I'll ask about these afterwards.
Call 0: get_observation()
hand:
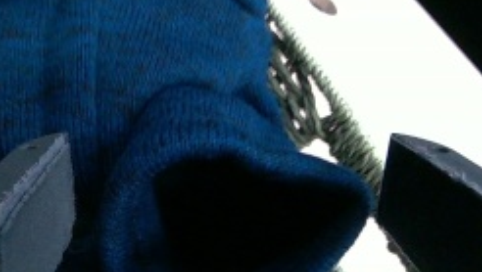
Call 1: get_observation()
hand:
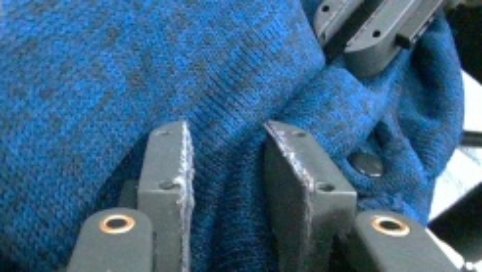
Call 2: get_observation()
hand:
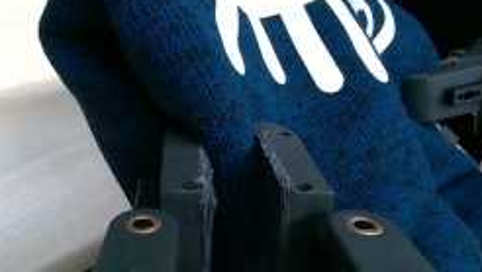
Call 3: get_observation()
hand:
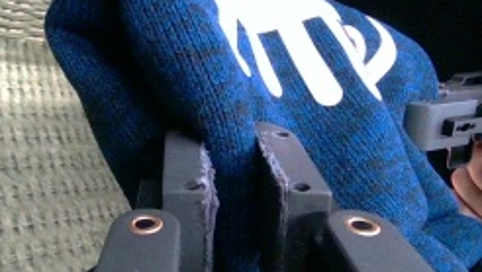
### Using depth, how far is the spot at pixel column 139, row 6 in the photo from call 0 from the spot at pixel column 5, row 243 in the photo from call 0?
9 cm.

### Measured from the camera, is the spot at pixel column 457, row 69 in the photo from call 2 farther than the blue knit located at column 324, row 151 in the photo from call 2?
Yep.

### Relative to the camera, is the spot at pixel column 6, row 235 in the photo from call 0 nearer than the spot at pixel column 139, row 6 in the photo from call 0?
Yep.

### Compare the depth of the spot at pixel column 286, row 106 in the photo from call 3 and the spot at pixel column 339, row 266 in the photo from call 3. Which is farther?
The spot at pixel column 286, row 106 in the photo from call 3.

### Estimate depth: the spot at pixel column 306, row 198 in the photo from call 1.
8 cm.

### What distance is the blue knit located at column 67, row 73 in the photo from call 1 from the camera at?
9 cm.

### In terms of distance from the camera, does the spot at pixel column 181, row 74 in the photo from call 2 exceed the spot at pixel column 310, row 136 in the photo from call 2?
Nope.

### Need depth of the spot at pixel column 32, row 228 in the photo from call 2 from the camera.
17 cm.

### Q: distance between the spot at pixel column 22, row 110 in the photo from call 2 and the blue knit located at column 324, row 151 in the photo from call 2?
15 cm.

